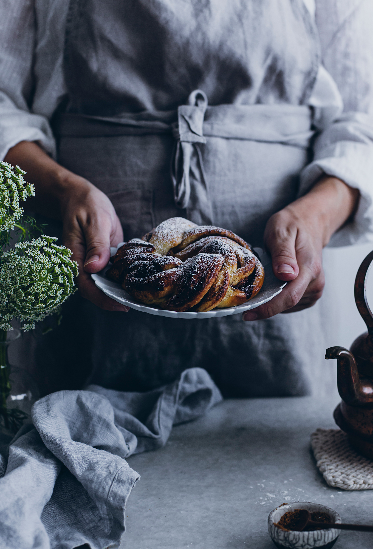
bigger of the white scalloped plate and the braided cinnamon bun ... The white scalloped plate
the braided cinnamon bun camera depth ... 70.1 centimetres
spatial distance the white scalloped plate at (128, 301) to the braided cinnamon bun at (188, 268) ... 7.7 centimetres
